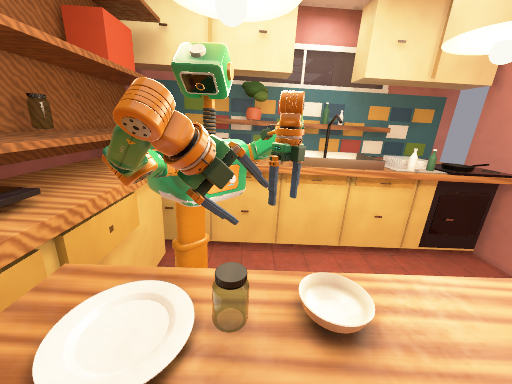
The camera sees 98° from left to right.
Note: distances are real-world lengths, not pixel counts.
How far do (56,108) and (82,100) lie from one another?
0.876 feet

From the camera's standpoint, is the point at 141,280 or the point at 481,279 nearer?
the point at 141,280

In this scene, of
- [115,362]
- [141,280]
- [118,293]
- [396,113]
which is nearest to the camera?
[115,362]

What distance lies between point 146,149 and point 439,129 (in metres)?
3.973

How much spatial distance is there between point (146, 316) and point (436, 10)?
10.996ft

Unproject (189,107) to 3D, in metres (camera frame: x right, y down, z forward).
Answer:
(-0.854, -1.085, 2.875)

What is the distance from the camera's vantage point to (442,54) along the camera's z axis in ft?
7.616

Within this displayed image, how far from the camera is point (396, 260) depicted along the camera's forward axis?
2.410 meters

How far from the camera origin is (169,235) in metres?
2.404

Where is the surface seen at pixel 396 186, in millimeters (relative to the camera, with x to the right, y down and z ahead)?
(1421, -56, 2265)

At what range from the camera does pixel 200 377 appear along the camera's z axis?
0.371 meters

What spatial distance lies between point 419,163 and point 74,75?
307.4 cm

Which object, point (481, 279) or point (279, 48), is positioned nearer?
point (481, 279)

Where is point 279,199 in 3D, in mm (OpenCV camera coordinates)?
(240, 77, 2290)

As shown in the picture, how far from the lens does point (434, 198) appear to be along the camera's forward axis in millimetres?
2336

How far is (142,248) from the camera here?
1.688 m

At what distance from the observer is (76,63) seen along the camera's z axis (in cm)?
136.2

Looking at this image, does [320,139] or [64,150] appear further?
[320,139]

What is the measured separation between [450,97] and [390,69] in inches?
52.59

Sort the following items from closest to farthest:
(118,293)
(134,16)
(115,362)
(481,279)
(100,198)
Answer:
(115,362), (118,293), (481,279), (100,198), (134,16)

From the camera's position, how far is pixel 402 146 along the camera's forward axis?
10.095 feet

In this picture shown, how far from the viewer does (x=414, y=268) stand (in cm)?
228.8

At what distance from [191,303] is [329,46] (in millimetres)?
3198
